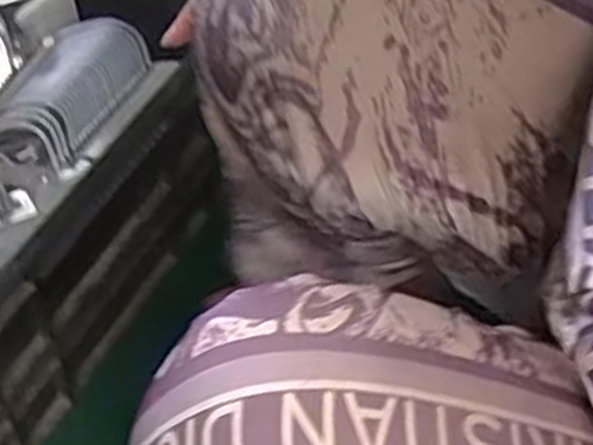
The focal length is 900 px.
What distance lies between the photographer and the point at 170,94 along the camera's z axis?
0.57 m

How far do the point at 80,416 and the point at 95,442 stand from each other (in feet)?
0.07

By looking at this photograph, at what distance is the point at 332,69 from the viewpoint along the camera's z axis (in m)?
0.32

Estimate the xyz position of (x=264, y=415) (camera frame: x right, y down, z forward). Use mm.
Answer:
(-9, 53, 254)

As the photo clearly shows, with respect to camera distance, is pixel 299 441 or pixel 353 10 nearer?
pixel 299 441

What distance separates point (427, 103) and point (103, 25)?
384 millimetres

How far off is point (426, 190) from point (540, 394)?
10.4 centimetres

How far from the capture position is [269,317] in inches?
10.81

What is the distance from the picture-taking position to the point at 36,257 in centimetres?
51.3

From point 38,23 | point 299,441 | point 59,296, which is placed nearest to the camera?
point 299,441

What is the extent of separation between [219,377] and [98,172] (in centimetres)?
30.3

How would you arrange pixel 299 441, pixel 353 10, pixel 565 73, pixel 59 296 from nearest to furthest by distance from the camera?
1. pixel 299 441
2. pixel 353 10
3. pixel 565 73
4. pixel 59 296

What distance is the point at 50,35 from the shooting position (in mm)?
661

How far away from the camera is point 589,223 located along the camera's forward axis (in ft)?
1.02

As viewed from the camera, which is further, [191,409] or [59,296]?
[59,296]

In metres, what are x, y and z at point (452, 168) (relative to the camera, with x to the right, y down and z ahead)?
(0.061, -0.022, 0.360)

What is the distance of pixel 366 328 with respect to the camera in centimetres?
27.6

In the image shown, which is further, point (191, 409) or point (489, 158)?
point (489, 158)

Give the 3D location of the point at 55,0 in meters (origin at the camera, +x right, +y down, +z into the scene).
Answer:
(-0.185, -0.170, 0.673)

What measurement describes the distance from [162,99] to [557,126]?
0.29 m

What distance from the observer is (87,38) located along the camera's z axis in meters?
0.65

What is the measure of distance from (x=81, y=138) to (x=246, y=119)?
278 mm

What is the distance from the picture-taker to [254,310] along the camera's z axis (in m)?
0.28
